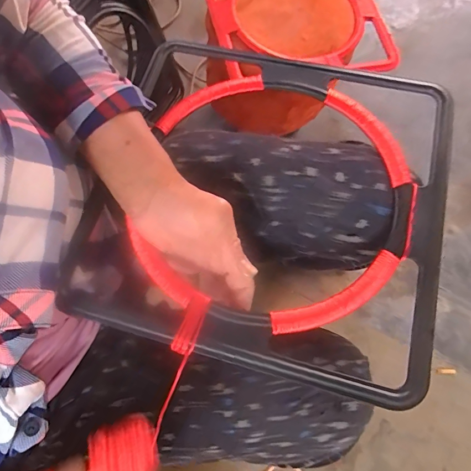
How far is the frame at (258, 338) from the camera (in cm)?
34.4
